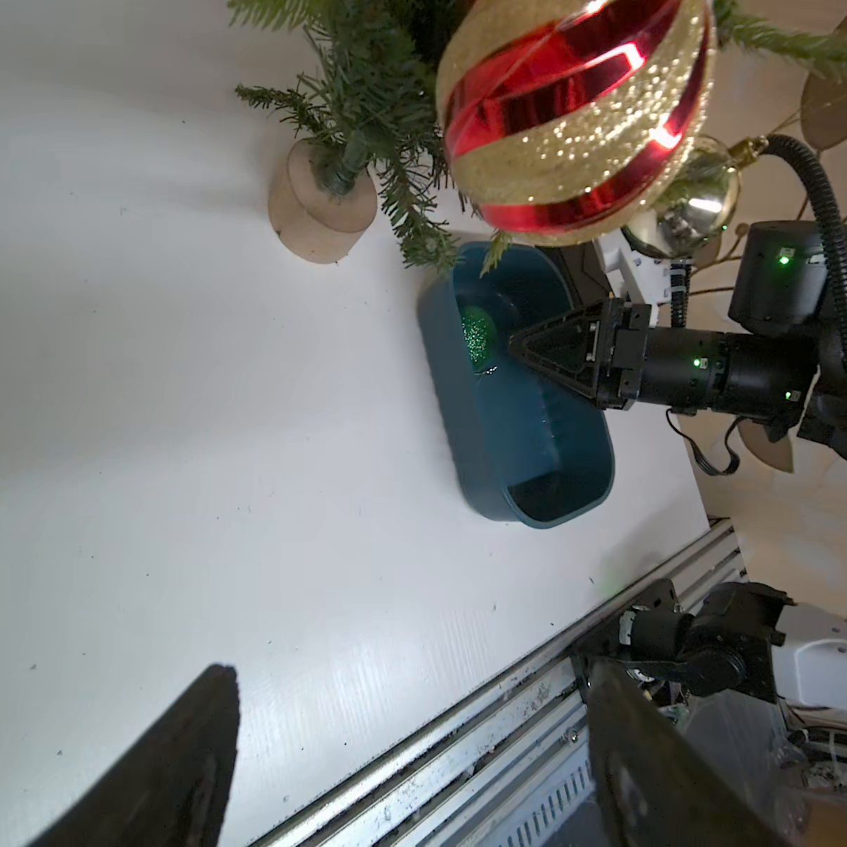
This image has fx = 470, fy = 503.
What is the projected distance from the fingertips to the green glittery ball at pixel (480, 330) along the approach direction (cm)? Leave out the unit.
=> 41.0
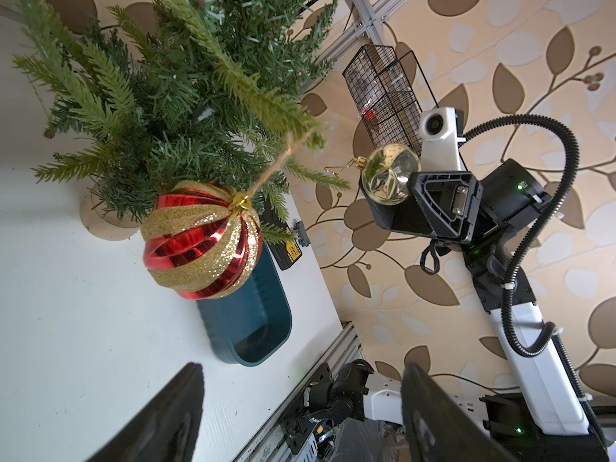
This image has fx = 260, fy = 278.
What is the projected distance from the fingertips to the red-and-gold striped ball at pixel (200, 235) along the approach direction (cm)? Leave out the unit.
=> 7.2
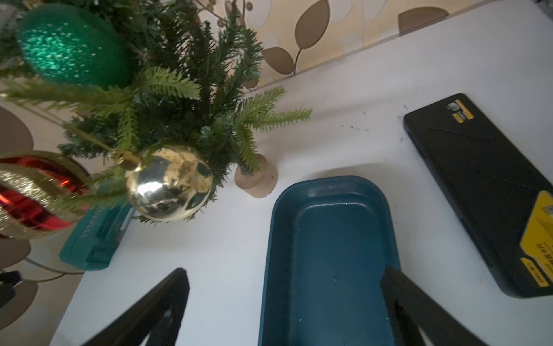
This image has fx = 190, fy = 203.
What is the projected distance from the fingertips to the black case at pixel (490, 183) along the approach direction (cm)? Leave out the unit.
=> 14.7
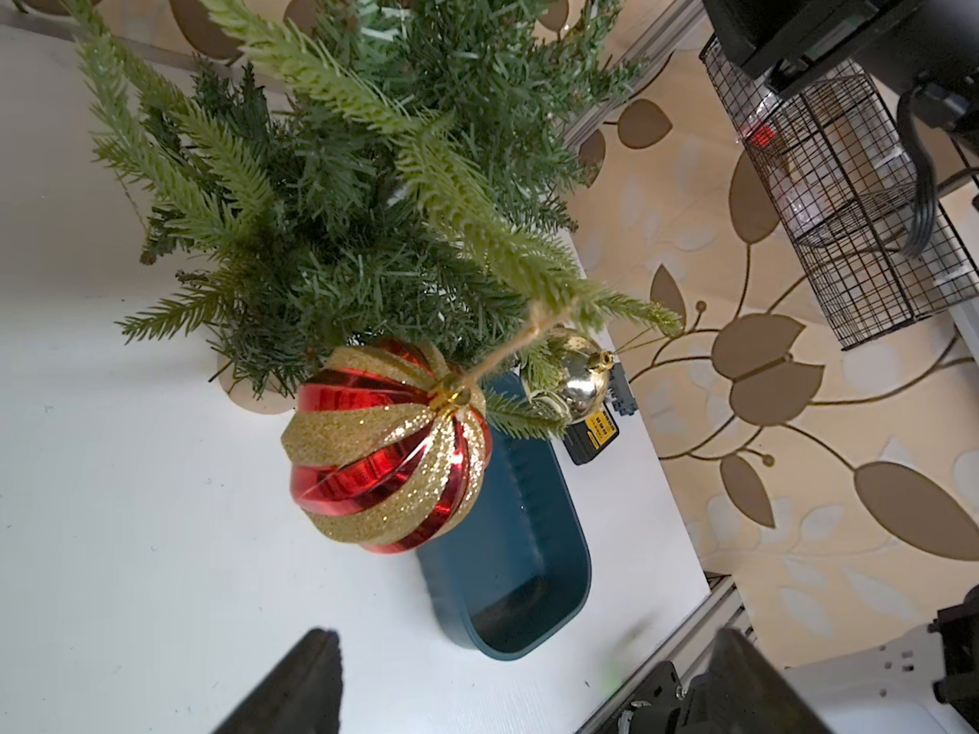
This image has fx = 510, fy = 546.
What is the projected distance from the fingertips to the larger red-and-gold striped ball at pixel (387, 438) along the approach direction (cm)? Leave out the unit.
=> 7.4
